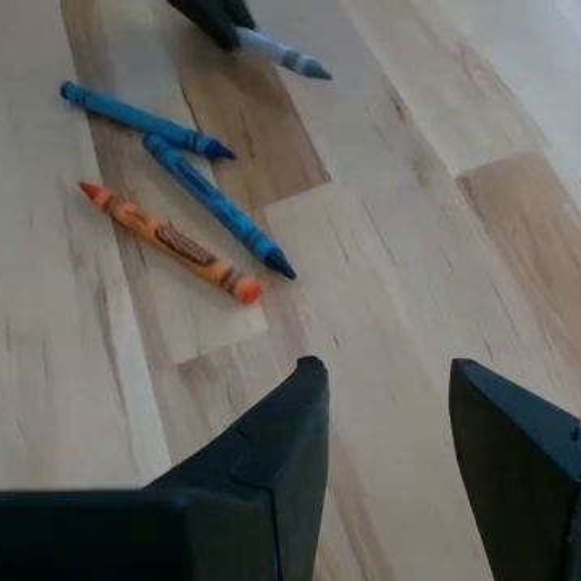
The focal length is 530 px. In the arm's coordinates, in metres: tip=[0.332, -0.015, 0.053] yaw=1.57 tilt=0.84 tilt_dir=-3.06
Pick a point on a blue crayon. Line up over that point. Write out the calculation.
Blue crayon: pixel (96, 102)
Where the gripper would land: (399, 441)
Offset right in the picture ~ -0.128 m
Offset up in the picture ~ 0.146 m
Picture right, in the arm's axes = (cos(yaw), sin(yaw)) = (cos(1.57), sin(1.57)) = (0.001, 1.000)
Picture up, in the arm's axes = (-sin(yaw), cos(yaw)) = (-1.000, 0.001)
Move = offset right * picture right + offset up * picture up = -0.128 * (0.001, 1.000) + 0.146 * (-1.000, 0.001) = (-0.146, -0.128) m
Goal = tip + move = (0.332, -0.015) + (-0.146, -0.128) = (0.186, -0.143) m
Distance to move = sqrt((-0.146)**2 + (-0.128)**2) = 0.194 m
Lined up before the move (within 0.02 m)? 0.194 >= 0.02, so no
